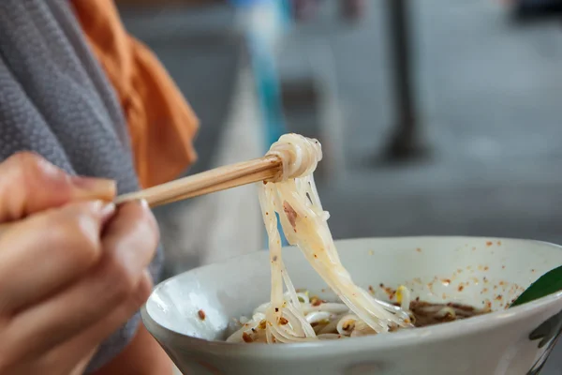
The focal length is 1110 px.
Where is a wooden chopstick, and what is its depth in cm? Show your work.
Position in the image: (208, 182)
Endpoints: (116, 202), (281, 165)
Apparent size = √((281 − 116)² + (202 − 165)²) = 169 px
Physical size ≈ 6.0 cm
Depth = focal length × physical size / apparent size = 1110 × 6.0 / 169 = 39.4 cm
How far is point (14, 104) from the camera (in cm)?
54.2
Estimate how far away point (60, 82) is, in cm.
57.7
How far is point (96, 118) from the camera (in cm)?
58.0
